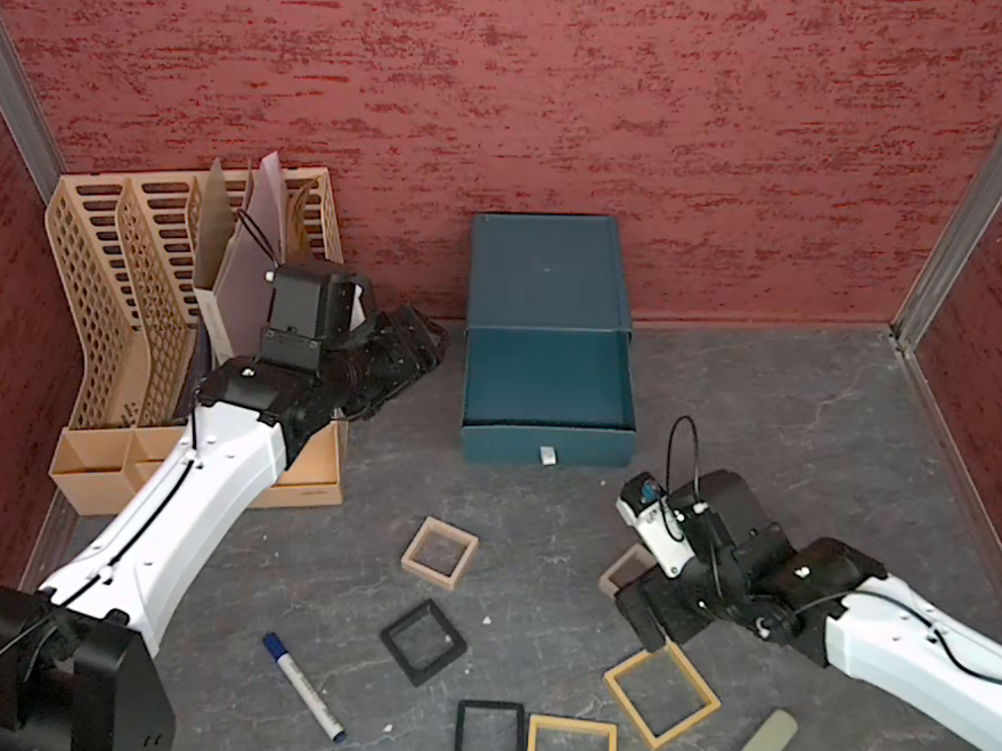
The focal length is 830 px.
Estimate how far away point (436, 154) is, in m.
1.045
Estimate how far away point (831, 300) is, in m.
1.245
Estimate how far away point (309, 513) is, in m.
1.028
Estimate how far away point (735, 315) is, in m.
1.255
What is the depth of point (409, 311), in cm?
76.1
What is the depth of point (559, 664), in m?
0.911
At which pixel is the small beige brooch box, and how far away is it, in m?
(442, 555), 0.990 m
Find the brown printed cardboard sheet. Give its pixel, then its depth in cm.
(212, 211), 96.5 cm
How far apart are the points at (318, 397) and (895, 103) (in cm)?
80.6
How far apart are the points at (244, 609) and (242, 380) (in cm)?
44.5
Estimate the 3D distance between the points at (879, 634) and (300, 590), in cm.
63.7
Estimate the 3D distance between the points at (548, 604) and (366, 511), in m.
0.255
